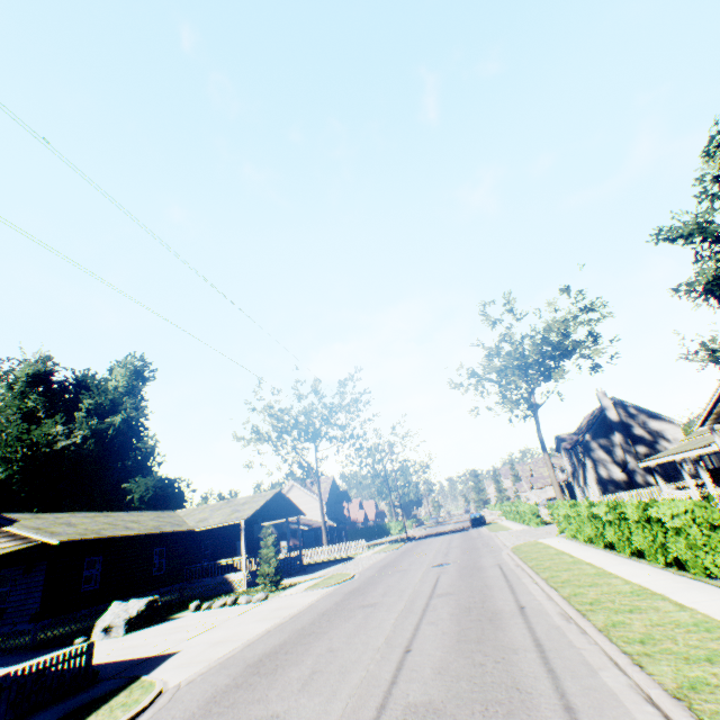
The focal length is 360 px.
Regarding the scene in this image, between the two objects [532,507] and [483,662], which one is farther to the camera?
[532,507]

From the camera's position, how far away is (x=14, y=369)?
42125mm

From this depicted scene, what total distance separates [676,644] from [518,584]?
22.9ft

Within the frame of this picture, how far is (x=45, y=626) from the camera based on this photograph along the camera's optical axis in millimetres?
17438

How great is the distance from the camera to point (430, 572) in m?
17.7

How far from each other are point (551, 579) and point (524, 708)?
25.0 ft

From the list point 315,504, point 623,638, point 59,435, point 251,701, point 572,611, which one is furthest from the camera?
point 315,504

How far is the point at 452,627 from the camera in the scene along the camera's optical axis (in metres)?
8.94

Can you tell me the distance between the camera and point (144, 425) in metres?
42.3

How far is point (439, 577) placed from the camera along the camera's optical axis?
15805mm

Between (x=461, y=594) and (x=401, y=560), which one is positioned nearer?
(x=461, y=594)

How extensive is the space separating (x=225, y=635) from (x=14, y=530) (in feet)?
48.7

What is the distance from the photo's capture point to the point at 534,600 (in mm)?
9961

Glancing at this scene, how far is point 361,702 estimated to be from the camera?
600 cm

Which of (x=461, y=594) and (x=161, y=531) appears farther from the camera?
(x=161, y=531)

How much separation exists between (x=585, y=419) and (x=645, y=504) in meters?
45.5

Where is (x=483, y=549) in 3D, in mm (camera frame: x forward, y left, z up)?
(22281, -7624, -11732)

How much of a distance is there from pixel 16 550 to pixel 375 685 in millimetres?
19816

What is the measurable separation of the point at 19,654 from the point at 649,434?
54.3m

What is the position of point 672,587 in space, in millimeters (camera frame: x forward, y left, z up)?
(8492, -7364, -5374)

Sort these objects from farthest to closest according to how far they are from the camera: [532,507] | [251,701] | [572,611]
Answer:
1. [532,507]
2. [572,611]
3. [251,701]

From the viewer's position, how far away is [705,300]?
46.2 meters

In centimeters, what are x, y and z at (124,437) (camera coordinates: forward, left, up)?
(4172, 2731, -893)
